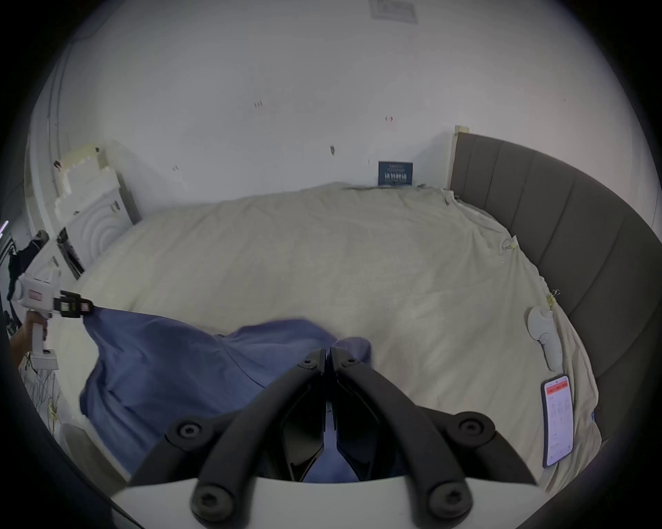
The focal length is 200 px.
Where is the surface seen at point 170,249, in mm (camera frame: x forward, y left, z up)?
(550, 579, 57)

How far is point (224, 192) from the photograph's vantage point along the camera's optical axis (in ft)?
3.209

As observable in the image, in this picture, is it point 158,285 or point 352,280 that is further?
point 158,285

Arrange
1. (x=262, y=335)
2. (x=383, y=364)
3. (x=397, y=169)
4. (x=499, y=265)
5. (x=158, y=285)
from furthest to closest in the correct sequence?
(x=397, y=169) > (x=158, y=285) > (x=499, y=265) > (x=262, y=335) > (x=383, y=364)

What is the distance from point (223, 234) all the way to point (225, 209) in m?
0.279

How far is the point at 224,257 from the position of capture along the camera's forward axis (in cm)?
47.6

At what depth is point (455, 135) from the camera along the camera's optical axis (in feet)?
2.185

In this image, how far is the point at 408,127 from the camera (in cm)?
72.8

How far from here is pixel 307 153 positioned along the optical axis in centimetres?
84.6

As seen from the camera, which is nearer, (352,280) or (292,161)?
(352,280)

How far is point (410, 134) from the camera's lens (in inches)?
29.51

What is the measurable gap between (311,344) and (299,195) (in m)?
0.705

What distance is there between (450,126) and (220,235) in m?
1.120

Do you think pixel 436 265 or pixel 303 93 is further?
pixel 303 93

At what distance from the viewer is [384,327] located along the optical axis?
11.61 inches

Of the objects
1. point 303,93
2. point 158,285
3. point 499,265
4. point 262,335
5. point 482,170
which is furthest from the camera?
point 303,93

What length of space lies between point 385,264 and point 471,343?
230 millimetres

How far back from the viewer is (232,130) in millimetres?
759

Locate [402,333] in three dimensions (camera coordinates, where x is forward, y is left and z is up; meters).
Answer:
(0.283, -0.112, -0.107)

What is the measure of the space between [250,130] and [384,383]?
1.083 m

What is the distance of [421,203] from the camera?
0.644 m

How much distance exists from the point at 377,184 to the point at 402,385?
3.015ft

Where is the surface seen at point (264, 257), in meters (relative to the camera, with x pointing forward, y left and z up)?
(0.462, 0.165, 0.019)
